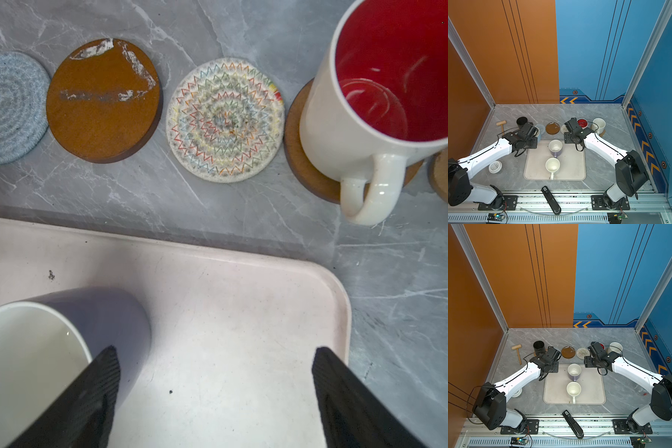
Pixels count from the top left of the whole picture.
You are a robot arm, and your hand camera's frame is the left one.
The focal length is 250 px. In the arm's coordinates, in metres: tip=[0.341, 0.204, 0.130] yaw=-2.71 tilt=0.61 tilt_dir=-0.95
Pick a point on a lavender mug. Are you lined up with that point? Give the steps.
Lavender mug: pixel (110, 313)
Where the gripper would land if lowered vertically: (235, 300)
Offset right in the picture ≈ -0.078 m
Offset up in the picture ≈ 0.001 m
Picture right, in the arm's axes = (cos(yaw), sin(yaw)) = (cos(-2.71), sin(-2.71)) = (-0.908, -0.418)
Picture up, in the arm's axes = (-sin(yaw), cos(yaw)) = (0.418, -0.908)
Move = offset right × picture right + offset up × picture up = -0.078 × (-0.908, -0.418) + 0.001 × (0.418, -0.908) = (0.071, 0.032) m
Goal = tip + move = (0.341, 0.204) + (0.071, 0.032) = (0.412, 0.236) m
Length of the move = √(0.071² + 0.032²) = 0.078 m
Lined up (within 0.02 m)? 0.078 ≥ 0.02, so no
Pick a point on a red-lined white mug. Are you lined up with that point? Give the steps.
Red-lined white mug: pixel (413, 77)
Where the gripper would land if lowered vertically: (235, 300)
Offset right in the picture ≈ 0.126 m
Offset up in the picture ≈ 0.148 m
Picture right, in the arm's axes = (cos(yaw), sin(yaw)) = (cos(-2.71), sin(-2.71)) = (-0.908, -0.418)
Picture up, in the arm's axes = (-sin(yaw), cos(yaw)) = (0.418, -0.908)
Move = offset right × picture right + offset up × picture up = 0.126 × (-0.908, -0.418) + 0.148 × (0.418, -0.908) = (-0.053, -0.187) m
Goal = tip + move = (0.341, 0.204) + (-0.053, -0.187) = (0.288, 0.017) m
Length of the move = √((-0.053)² + (-0.187)²) = 0.194 m
Lined up (within 0.02 m)? 0.194 ≥ 0.02, so no
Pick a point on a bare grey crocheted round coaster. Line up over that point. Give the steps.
Bare grey crocheted round coaster: pixel (1, 106)
Where the gripper would land if lowered vertically: (235, 300)
Offset right in the picture ≈ -0.226 m
Offset up in the picture ≈ 0.170 m
Picture right, in the arm's axes = (cos(yaw), sin(yaw)) = (cos(-2.71), sin(-2.71)) = (-0.908, -0.418)
Picture up, in the arm's axes = (-sin(yaw), cos(yaw)) = (0.418, -0.908)
Move = offset right × picture right + offset up × picture up = -0.226 × (-0.908, -0.418) + 0.170 × (0.418, -0.908) = (0.276, -0.060) m
Goal = tip + move = (0.341, 0.204) + (0.276, -0.060) = (0.617, 0.144) m
Length of the move = √(0.276² + (-0.060)²) = 0.282 m
Lined up before the move (within 0.02 m)? 0.282 ≥ 0.02, so no
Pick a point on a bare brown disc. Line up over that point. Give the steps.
Bare brown disc: pixel (102, 101)
Where the gripper would land if lowered vertically: (235, 300)
Offset right in the picture ≈ -0.118 m
Offset up in the picture ≈ 0.164 m
Picture right, in the arm's axes = (cos(yaw), sin(yaw)) = (cos(-2.71), sin(-2.71)) = (-0.908, -0.418)
Picture up, in the arm's axes = (-sin(yaw), cos(yaw)) = (0.418, -0.908)
Move = offset right × picture right + offset up × picture up = -0.118 × (-0.908, -0.418) + 0.164 × (0.418, -0.908) = (0.176, -0.100) m
Goal = tip + move = (0.341, 0.204) + (0.176, -0.100) = (0.517, 0.104) m
Length of the move = √(0.176² + (-0.100)²) = 0.202 m
Lined up before the move (within 0.02 m)? 0.202 ≥ 0.02, so no
